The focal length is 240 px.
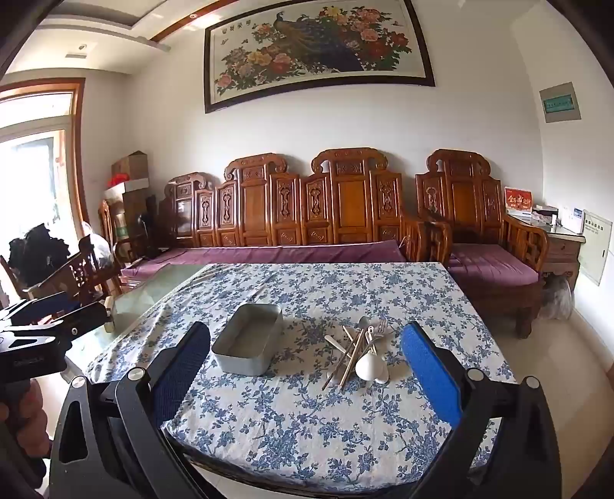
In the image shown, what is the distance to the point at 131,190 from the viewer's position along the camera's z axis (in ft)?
5.434

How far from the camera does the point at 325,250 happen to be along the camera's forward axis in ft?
4.767

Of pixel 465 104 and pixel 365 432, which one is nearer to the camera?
pixel 365 432

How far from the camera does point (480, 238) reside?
131.1cm

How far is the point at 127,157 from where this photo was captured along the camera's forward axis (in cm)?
164.3

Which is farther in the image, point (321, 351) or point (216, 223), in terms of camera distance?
point (216, 223)

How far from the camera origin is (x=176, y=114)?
1.649 metres

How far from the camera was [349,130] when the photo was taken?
1445mm

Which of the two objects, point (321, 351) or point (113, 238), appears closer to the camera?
point (321, 351)

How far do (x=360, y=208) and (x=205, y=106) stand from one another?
1539mm

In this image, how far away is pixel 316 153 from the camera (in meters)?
1.553

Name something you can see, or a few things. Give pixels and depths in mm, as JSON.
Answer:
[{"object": "metal tray", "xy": [250, 345], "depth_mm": 539}]

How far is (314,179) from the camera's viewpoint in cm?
156.9

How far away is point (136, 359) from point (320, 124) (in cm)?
167.0

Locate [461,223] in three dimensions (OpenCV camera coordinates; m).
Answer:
(1.060, -0.241, 1.346)

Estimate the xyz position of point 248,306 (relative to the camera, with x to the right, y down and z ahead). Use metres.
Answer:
(-0.156, 0.129, 0.623)

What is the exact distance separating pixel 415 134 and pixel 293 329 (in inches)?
59.16

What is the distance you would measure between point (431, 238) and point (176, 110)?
7.581 feet
